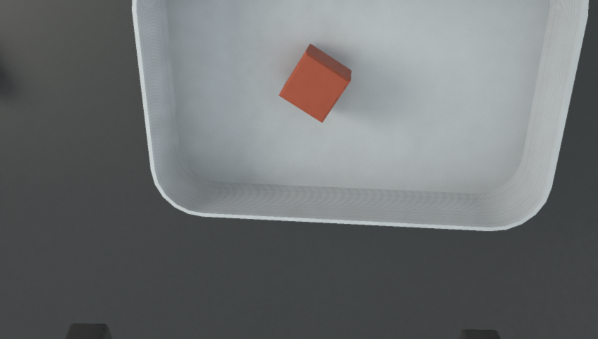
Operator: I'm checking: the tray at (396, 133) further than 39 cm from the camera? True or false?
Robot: false
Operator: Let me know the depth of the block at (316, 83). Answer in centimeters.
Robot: 27.8 cm.
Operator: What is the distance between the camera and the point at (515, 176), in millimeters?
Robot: It's about 313 mm away.
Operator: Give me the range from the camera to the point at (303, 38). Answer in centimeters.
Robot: Approximately 29.7 cm.
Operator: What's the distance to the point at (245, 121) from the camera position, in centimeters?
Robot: Close to 32.0 cm.
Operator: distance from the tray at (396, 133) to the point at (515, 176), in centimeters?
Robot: Roughly 7.7 cm in a straight line.
